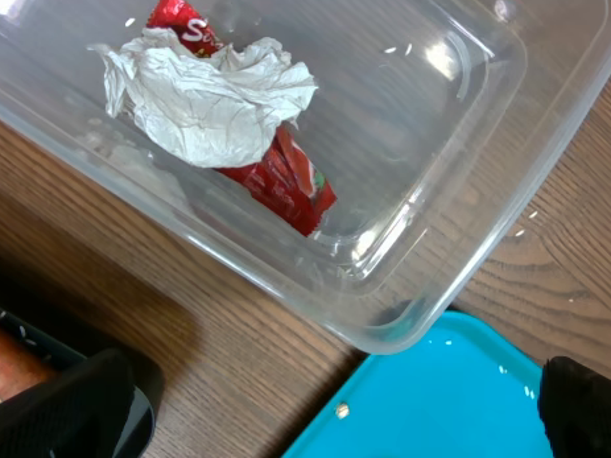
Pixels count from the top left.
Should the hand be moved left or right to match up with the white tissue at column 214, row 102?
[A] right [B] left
[B] left
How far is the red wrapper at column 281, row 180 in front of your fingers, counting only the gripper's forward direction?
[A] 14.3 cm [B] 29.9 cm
[A] 14.3 cm
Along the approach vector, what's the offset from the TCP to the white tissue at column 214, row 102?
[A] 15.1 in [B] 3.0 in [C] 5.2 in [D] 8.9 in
[C] 5.2 in
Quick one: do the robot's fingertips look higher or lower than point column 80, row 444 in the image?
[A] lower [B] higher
[B] higher
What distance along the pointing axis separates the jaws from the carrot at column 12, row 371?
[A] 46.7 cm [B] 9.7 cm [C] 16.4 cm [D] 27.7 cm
[B] 9.7 cm
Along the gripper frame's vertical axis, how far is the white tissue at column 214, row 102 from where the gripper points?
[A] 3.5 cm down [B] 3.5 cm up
[B] 3.5 cm up
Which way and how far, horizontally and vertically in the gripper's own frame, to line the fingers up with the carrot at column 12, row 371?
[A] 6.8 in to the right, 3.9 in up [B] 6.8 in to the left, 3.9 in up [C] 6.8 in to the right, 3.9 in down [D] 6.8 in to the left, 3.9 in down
[D] 6.8 in to the left, 3.9 in down
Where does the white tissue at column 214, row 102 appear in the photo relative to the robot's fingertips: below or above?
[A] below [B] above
[B] above
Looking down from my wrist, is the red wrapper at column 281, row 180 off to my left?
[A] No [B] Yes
[B] Yes
